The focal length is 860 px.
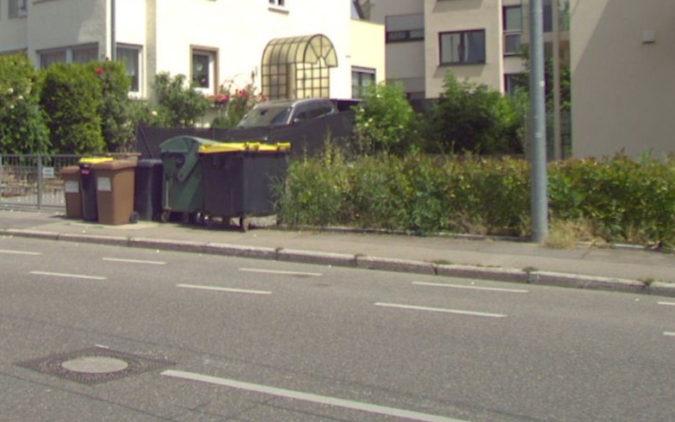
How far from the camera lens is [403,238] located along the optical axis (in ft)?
41.7

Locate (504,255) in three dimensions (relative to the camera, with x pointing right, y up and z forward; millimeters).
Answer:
(1967, -496, 11259)

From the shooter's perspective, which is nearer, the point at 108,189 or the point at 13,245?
the point at 13,245

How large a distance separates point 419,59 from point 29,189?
22723mm

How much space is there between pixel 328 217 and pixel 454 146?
12.3 meters

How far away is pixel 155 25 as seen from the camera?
77.9 feet

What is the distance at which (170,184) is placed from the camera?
14.3m

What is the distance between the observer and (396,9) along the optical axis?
1512 inches

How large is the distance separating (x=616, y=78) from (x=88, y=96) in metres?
11.7

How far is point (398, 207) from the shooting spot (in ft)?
42.6

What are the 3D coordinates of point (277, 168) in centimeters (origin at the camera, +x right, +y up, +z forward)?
(-96, 64, 1372)

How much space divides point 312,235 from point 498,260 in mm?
3187

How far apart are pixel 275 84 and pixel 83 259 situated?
18.5 metres

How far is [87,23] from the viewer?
23.1 metres

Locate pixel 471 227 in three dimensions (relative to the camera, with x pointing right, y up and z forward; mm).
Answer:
(1764, -190, 12503)

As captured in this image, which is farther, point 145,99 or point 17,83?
point 145,99

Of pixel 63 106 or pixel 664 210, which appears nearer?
pixel 664 210

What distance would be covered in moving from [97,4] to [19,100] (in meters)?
5.18

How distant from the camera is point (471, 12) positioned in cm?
3666

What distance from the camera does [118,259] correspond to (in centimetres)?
1143

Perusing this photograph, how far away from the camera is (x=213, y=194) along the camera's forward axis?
13.5 meters

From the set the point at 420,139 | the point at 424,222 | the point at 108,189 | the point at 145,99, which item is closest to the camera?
the point at 424,222

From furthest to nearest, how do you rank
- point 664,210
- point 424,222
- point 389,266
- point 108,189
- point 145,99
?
point 145,99
point 108,189
point 424,222
point 664,210
point 389,266
